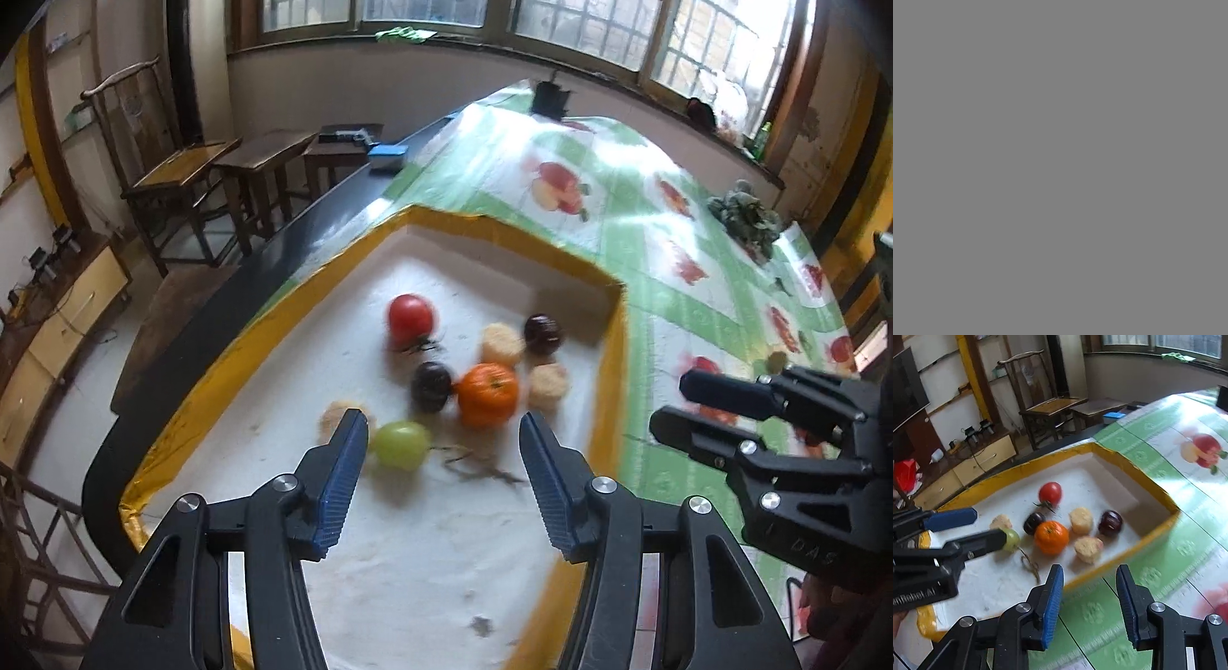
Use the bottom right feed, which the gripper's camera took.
the red tomato at (1050, 493) width estimate = 30 millimetres
